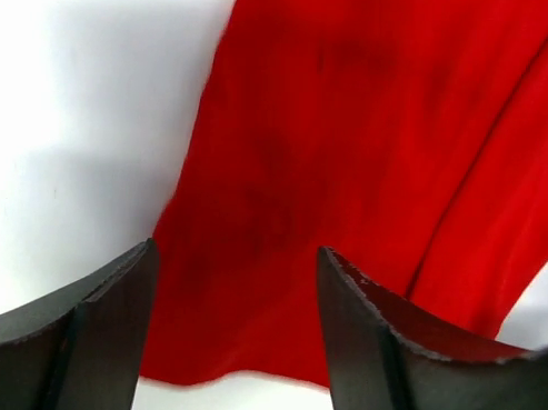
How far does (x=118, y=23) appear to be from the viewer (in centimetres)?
12.9

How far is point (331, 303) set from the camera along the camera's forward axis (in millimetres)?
125

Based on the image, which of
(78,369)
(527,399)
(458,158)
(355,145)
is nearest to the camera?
(527,399)

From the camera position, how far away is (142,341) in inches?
5.23

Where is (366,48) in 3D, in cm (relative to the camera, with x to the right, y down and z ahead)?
(3.4, -5.8, 16.1)

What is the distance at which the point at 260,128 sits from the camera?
16.1 cm

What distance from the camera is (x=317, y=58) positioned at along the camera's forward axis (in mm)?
157

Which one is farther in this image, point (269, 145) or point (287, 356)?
point (287, 356)

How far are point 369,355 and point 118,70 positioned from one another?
0.111 metres

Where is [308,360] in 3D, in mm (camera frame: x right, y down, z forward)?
(18, 81, 227)

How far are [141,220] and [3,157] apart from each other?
1.99 inches

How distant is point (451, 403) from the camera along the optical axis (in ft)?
0.173

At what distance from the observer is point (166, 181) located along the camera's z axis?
0.159 metres

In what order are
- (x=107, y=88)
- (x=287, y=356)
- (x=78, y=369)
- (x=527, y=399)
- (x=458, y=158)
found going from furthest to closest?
1. (x=287, y=356)
2. (x=458, y=158)
3. (x=107, y=88)
4. (x=78, y=369)
5. (x=527, y=399)

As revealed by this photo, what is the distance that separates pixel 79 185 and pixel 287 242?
3.42 inches

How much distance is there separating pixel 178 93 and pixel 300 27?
1.88 inches

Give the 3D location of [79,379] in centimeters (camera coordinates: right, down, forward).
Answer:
(-3.9, 3.5, 8.5)

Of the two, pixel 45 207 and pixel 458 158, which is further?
pixel 458 158

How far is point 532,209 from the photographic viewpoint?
9.34 inches

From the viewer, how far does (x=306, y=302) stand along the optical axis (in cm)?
20.7

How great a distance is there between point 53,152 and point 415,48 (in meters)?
0.136

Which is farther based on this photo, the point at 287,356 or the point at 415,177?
the point at 287,356

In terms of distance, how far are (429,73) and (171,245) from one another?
123 mm
